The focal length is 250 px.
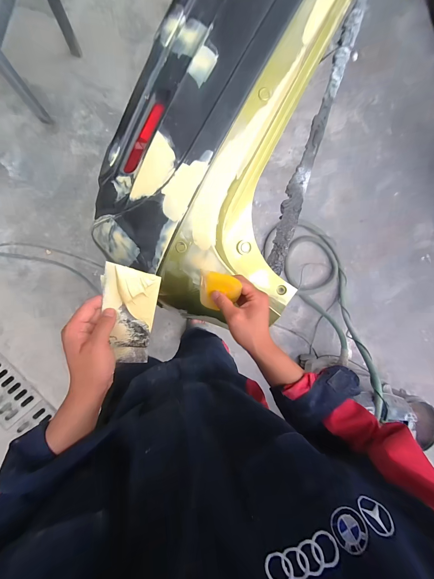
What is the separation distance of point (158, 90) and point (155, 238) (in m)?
0.319

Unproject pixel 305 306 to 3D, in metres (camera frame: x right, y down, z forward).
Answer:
(0.587, 0.113, 1.639)

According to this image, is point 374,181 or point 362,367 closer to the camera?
point 362,367

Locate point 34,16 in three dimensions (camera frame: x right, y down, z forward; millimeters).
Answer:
(-980, -1465, 1321)

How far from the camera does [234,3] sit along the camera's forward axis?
0.492 m

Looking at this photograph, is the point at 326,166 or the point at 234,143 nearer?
the point at 234,143

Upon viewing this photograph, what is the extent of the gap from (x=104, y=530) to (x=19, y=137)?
196.4cm

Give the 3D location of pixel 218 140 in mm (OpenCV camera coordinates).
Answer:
(3, -313, 518)

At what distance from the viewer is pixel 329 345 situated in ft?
5.640

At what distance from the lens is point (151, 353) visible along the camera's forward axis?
1.471 m

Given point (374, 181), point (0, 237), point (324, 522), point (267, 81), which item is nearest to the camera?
point (324, 522)

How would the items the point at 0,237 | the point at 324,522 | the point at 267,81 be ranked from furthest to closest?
the point at 0,237 → the point at 267,81 → the point at 324,522

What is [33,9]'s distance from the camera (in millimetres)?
1313

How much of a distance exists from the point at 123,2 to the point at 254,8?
5.441ft

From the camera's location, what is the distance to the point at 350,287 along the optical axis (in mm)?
1707

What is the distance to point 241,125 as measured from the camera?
51.8 centimetres

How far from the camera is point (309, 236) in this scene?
1.619 meters

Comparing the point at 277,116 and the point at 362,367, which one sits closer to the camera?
the point at 277,116

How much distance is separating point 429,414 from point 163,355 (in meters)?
1.668

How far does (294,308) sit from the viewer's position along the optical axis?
5.353 feet

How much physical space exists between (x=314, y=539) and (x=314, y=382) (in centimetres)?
22.5

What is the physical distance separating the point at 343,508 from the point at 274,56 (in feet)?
2.356

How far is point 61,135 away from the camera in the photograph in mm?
1428
